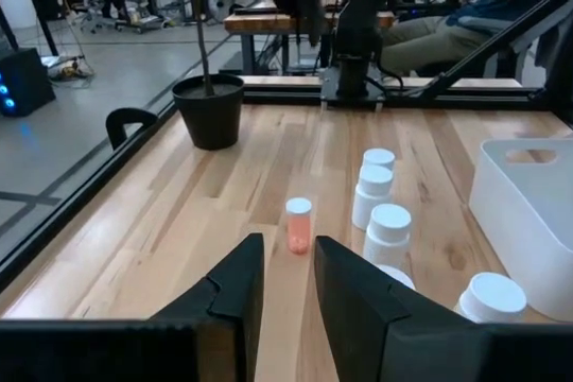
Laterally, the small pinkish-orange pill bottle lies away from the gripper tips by twenty-six millimetres right.
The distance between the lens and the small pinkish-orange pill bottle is three hundred fifty-four millimetres.
